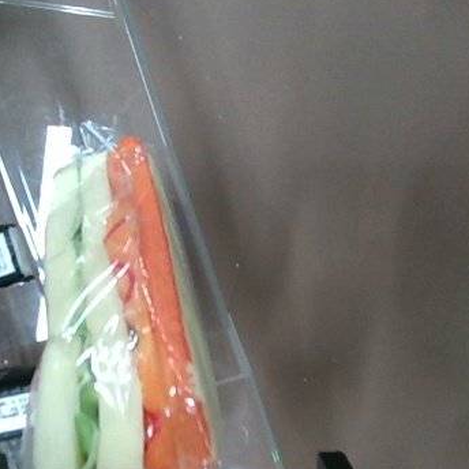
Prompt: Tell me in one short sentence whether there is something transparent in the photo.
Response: Yes, there is clear plastic in the photo.

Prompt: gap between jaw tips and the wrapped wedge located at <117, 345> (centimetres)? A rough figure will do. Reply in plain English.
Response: I estimate 4 cm.

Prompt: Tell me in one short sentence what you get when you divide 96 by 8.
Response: Dividing 96 by 8 gives 12.

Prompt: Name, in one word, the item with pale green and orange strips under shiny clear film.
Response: Sandwich

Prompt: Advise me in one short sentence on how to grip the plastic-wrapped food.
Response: Grip it gently around its sides so the soft filling isn't crushed.

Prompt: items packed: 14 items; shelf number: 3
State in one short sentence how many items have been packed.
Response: 14 items have been packed.

